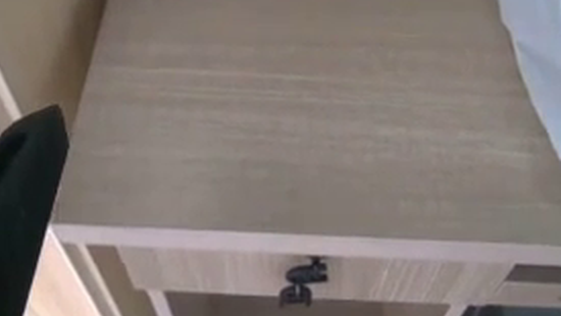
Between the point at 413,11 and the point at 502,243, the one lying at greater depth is the point at 413,11.
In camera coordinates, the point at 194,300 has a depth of 824 mm.
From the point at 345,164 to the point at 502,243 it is 107 mm.
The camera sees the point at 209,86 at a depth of 473 mm.
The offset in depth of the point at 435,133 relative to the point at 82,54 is -84 mm.
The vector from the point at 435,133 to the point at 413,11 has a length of 116 mm.
